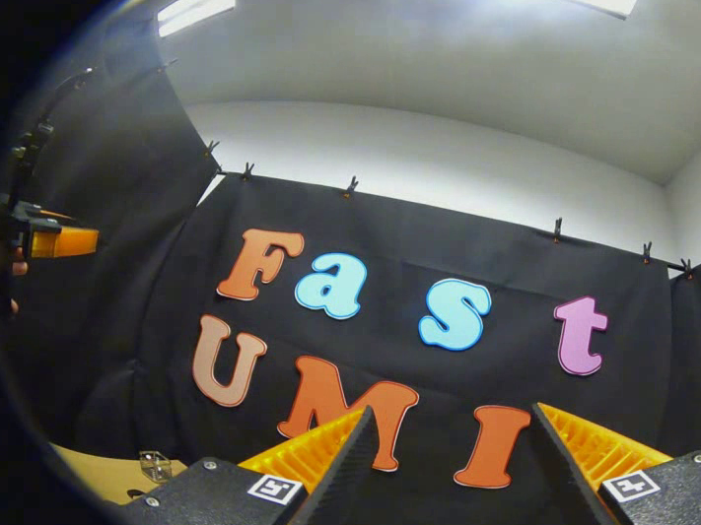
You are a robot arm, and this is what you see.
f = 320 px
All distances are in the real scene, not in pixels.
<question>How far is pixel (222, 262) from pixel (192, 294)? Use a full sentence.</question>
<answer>The distance separating pixel (222, 262) and pixel (192, 294) is roughly 5.9 inches.</answer>
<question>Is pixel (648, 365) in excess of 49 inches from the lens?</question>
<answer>No.</answer>
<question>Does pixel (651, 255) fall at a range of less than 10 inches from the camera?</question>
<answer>No.</answer>
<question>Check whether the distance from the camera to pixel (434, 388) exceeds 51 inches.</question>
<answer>No.</answer>
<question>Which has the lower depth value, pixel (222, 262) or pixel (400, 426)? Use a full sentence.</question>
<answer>From the camera's viewpoint, the closer of pixel (222, 262) and pixel (400, 426) is pixel (400, 426).</answer>
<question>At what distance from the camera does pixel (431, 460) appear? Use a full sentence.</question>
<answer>The distance between the camera and pixel (431, 460) comes out to 23.4 inches.</answer>
